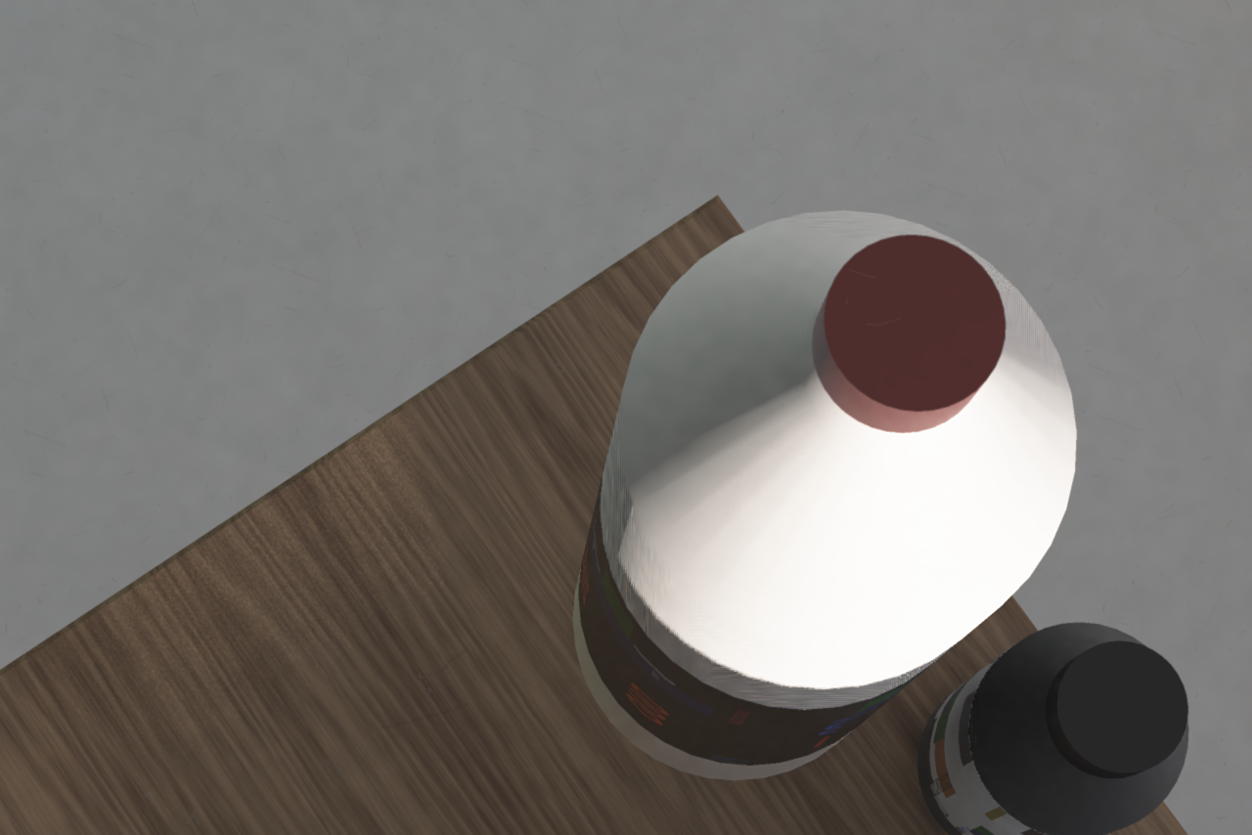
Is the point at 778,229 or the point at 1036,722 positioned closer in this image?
the point at 778,229

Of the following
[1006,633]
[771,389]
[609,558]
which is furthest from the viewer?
[1006,633]

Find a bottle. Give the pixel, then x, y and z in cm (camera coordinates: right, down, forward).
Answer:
(1056, 737), at (9.8, 7.3, 62.0)

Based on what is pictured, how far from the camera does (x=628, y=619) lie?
59.6cm

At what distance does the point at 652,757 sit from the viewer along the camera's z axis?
735 mm

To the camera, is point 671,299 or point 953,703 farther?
point 953,703

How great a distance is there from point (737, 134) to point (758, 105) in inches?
0.91

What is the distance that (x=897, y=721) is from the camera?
74.2 cm

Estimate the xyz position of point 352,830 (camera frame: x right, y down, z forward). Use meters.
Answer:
(-0.073, 0.111, 0.727)

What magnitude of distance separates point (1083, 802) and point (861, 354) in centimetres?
22.9

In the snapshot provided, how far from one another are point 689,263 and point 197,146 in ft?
2.974

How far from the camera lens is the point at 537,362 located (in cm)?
76.0

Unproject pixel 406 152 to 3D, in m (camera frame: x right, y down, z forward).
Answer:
(-0.132, -0.159, 1.631)

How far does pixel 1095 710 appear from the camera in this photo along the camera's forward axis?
61.3 cm

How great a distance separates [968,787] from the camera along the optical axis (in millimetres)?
678

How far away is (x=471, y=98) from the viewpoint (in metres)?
1.641

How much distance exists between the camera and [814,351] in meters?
0.456

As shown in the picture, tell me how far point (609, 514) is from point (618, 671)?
106mm
